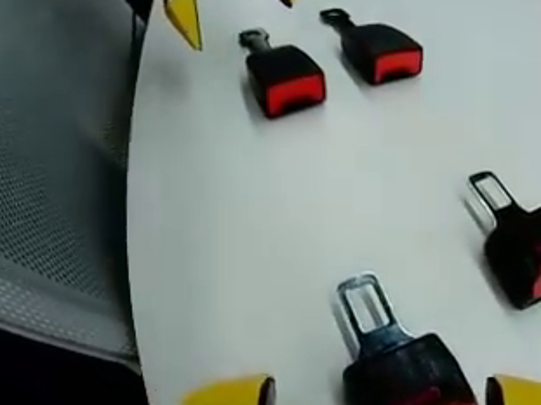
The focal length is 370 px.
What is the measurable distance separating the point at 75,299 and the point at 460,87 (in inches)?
13.93

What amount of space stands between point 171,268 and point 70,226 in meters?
0.089

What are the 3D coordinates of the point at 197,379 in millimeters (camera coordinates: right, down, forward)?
(-43, 92, 180)

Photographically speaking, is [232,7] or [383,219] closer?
[383,219]

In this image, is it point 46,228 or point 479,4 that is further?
point 479,4

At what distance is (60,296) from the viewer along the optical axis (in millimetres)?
186

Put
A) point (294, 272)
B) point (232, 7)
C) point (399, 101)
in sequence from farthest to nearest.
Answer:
point (232, 7) → point (399, 101) → point (294, 272)

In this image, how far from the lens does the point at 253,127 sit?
296mm

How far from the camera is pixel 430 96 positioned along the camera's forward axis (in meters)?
0.298

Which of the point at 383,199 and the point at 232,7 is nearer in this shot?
the point at 383,199

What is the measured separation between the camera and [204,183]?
0.265 meters

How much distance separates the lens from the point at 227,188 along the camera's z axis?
0.849 feet

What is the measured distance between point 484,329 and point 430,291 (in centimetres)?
3.8

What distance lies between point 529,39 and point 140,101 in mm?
472

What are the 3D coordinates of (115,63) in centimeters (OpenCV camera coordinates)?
(-19.6, -16.6, 40.1)

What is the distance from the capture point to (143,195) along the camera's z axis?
268mm

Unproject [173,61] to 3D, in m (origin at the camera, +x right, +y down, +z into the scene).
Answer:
(-0.117, -0.157, 0.389)

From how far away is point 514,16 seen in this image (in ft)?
1.306

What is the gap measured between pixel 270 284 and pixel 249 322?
2.6cm

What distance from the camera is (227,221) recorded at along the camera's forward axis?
241mm

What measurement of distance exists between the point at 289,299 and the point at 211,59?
28.2 cm

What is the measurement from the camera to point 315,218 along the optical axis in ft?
0.762

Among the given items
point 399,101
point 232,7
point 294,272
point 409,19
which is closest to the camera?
point 294,272
